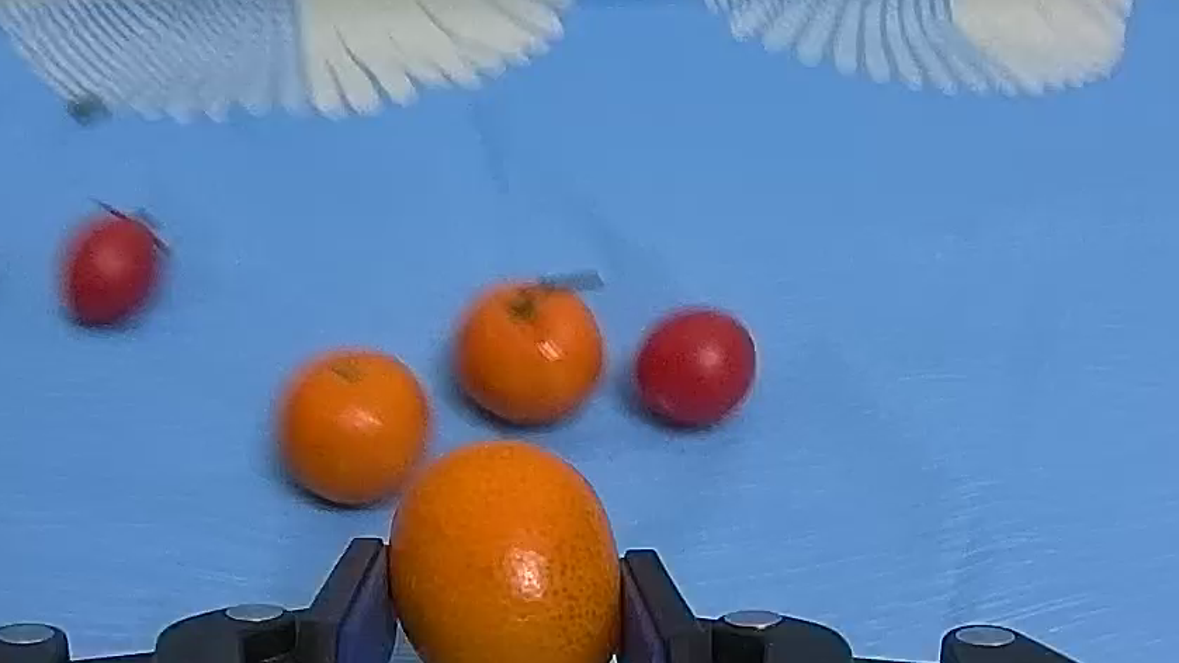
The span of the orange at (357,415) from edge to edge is 3 cm.
